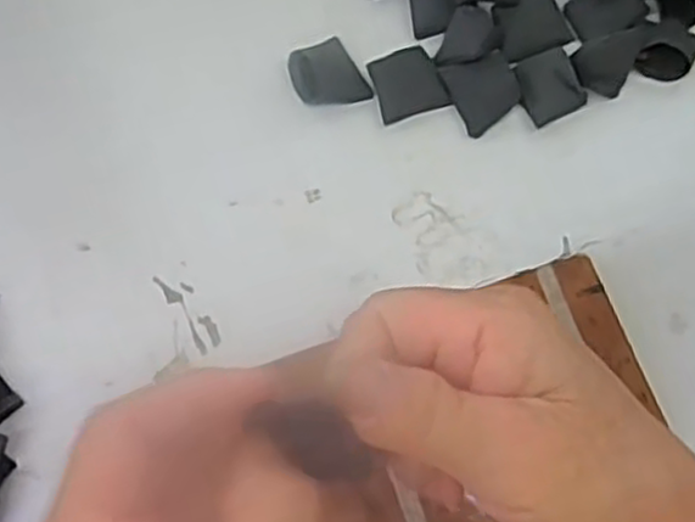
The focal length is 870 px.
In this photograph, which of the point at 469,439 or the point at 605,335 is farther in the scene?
the point at 605,335

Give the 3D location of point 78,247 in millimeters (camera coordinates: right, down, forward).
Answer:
(-146, -7, 485)

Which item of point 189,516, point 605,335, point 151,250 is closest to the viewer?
point 189,516

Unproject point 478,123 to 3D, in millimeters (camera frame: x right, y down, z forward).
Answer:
(75, -78, 495)

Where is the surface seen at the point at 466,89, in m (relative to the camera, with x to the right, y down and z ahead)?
(0.067, -0.096, 0.492)

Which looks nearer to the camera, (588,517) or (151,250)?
(588,517)

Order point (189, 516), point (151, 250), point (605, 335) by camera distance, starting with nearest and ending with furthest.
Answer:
1. point (189, 516)
2. point (605, 335)
3. point (151, 250)

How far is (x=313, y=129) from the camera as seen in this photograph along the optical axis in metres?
0.502

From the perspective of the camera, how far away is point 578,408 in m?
0.210

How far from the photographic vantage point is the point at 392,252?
1.560ft

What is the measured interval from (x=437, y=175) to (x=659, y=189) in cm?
12.6

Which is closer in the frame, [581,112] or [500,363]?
[500,363]

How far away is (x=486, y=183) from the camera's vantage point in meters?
0.487

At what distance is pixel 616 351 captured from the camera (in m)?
0.437

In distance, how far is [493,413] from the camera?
21.0cm

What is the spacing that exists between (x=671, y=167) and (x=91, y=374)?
0.337 meters

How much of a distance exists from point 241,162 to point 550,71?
0.183 m

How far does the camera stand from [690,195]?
48.2cm

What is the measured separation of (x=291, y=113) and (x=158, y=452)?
33.5 cm

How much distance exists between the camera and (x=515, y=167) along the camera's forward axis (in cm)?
49.0

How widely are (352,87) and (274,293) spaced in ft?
0.424

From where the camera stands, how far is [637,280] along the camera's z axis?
45.9cm

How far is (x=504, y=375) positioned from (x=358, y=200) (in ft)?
0.911
